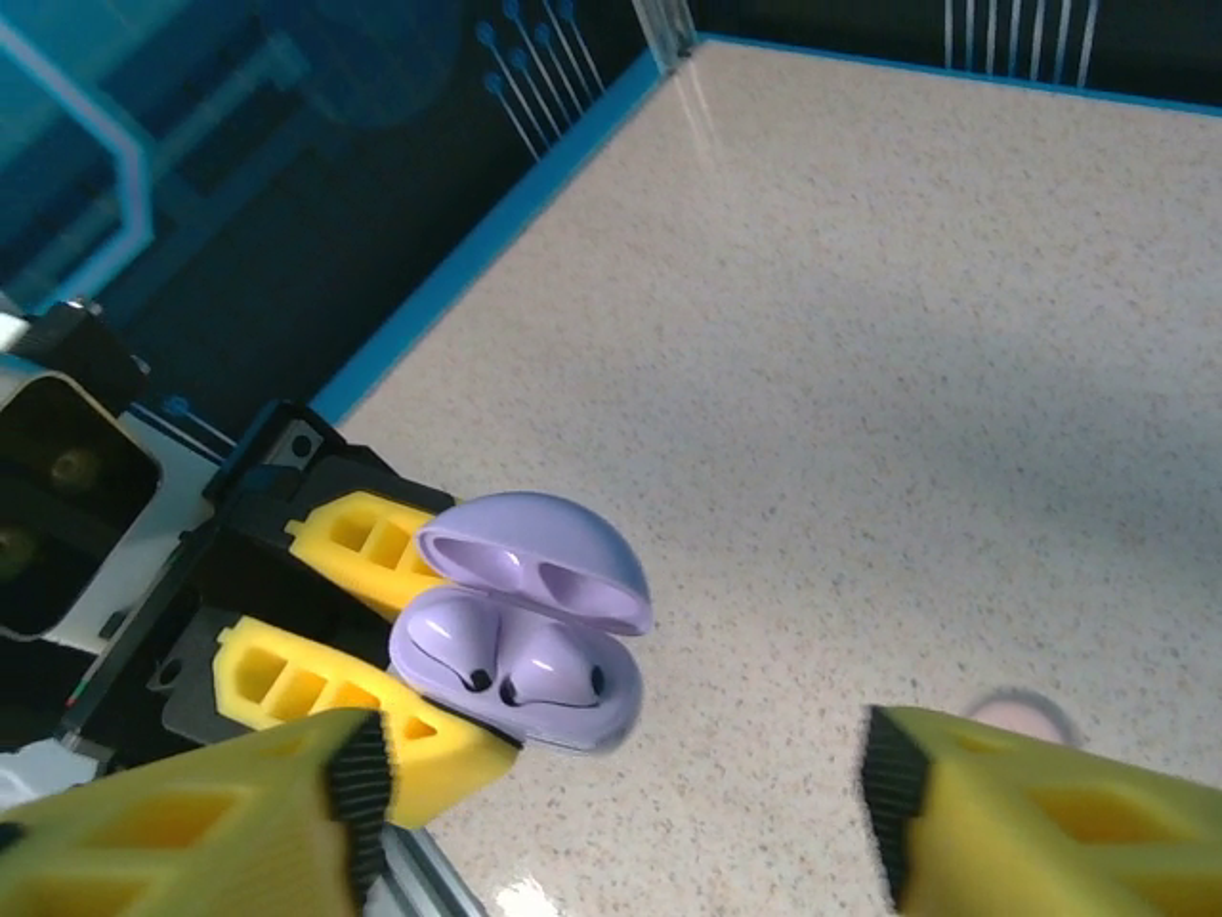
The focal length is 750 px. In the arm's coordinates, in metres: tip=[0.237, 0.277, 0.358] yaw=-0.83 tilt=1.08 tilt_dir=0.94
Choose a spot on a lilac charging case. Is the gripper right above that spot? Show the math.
Lilac charging case: pixel (516, 650)
Spot straight below the gripper: (878, 901)
Gap right in the picture ≈ -0.030 m
Gap up in the picture ≈ 0.025 m
Picture right, in the arm's axes = (cos(yaw), sin(yaw)) = (cos(-0.83), sin(-0.83)) = (0.675, -0.738)
Picture up, in the arm's axes = (-sin(yaw), cos(yaw)) = (0.738, 0.675)
Move = gap right * picture right + gap up * picture up = -0.030 * (0.675, -0.738) + 0.025 * (0.738, 0.675) = (-0.002, 0.039) m
Goal = tip + move = (0.237, 0.277) + (-0.002, 0.039) = (0.235, 0.316) m
Distance to move = sqrt((-0.002)^2 + 0.039^2) = 0.039 m
Lined up (within 0.02 m)? 0.039 >= 0.02, so no
